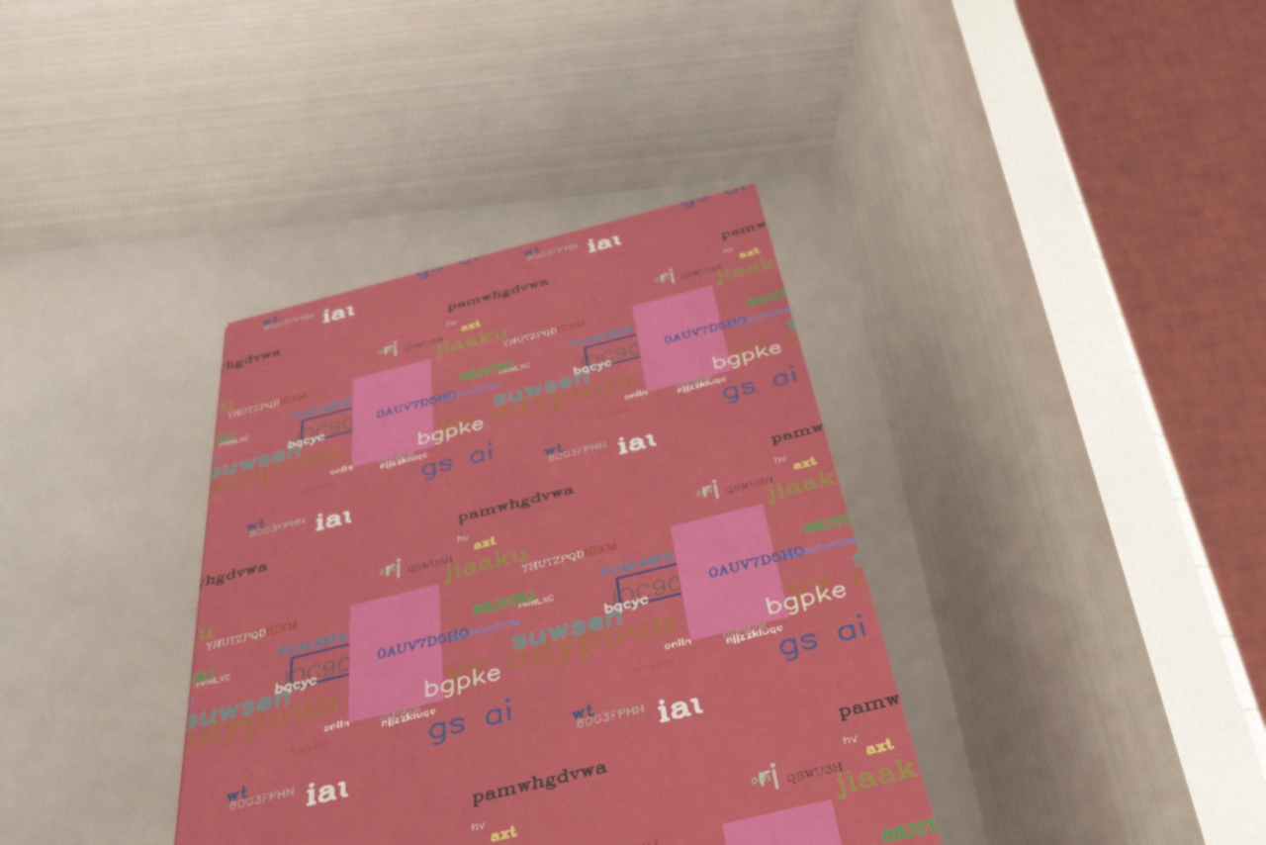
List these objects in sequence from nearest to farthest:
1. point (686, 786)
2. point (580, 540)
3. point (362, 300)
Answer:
1. point (686, 786)
2. point (580, 540)
3. point (362, 300)

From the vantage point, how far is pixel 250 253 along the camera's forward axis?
16.23 inches

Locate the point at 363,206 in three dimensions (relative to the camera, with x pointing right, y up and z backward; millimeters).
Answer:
(-70, 56, -414)

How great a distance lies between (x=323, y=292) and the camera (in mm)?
407

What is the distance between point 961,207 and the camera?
0.311m

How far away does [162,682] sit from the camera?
0.359 m

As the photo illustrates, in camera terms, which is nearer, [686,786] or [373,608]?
[686,786]

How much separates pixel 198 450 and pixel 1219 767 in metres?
0.249

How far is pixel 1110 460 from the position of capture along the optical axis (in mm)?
257

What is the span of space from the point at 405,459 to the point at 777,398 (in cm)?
7.3

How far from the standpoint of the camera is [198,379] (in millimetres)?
395

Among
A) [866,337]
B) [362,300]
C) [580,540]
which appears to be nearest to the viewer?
[580,540]

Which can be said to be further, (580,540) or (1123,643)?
(580,540)

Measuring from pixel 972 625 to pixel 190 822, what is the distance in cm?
16.5

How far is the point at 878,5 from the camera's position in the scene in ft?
1.168

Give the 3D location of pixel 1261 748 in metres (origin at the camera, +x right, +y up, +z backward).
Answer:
(0.142, -0.074, -0.359)

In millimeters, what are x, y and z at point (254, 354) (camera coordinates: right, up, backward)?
(-81, 15, -340)

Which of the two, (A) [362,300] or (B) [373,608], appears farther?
(A) [362,300]

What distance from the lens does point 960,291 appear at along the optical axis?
1.044 ft

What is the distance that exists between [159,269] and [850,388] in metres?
0.180

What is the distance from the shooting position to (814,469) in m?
0.281

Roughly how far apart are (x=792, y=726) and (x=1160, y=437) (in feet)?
0.617

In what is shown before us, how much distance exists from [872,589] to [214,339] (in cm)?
17.5
